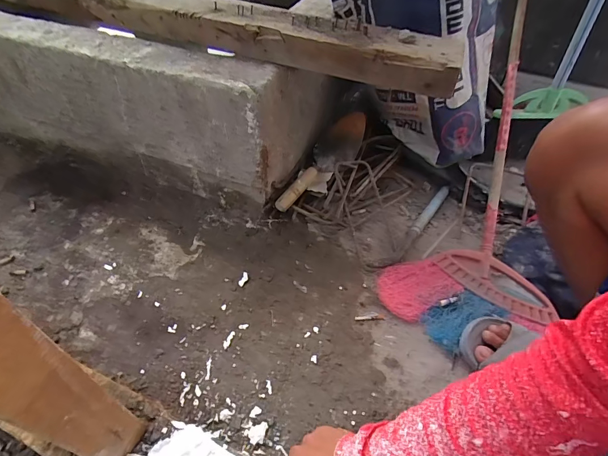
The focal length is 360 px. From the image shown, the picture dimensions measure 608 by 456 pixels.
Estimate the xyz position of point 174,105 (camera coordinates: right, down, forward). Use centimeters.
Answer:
(-22.9, -21.5, 62.2)

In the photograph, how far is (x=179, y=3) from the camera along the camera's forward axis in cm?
66.7

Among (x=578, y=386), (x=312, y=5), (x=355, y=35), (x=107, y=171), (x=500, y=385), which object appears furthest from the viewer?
(x=107, y=171)

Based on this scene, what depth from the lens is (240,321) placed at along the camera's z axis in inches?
24.93

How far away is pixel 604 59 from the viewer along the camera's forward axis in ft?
2.88

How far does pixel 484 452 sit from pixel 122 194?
2.626ft

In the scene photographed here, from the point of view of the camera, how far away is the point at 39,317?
0.62 meters

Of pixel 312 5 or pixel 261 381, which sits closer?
pixel 261 381

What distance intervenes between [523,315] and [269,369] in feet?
1.45

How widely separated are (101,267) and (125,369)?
0.22m

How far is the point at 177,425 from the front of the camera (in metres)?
0.47

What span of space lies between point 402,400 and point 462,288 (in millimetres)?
228

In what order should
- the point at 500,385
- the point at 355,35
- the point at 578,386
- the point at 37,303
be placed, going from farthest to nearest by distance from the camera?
the point at 37,303 > the point at 355,35 > the point at 500,385 > the point at 578,386

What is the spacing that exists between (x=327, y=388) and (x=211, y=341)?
0.21m

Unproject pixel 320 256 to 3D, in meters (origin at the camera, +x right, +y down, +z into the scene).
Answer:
(0.030, 0.055, 0.702)

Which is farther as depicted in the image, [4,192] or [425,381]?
[4,192]

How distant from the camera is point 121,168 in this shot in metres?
0.84

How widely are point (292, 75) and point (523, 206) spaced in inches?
21.22

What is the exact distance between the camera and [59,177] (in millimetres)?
838

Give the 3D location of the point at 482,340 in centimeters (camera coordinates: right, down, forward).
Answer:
(28.1, 17.7, 57.9)

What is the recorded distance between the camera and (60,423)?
0.944 ft

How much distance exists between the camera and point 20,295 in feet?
2.12

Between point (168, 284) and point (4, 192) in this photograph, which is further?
point (4, 192)
